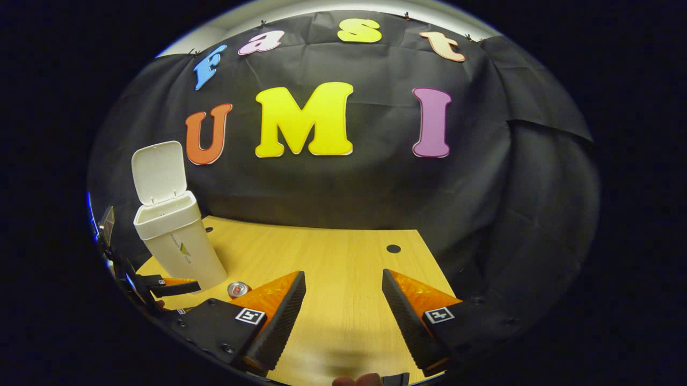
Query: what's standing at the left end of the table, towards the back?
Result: It's a white trash bin with its lid open.
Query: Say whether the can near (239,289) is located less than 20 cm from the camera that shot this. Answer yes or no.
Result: no
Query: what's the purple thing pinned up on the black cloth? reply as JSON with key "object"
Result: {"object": "letter I"}
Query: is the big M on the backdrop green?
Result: No, the M is yellow.
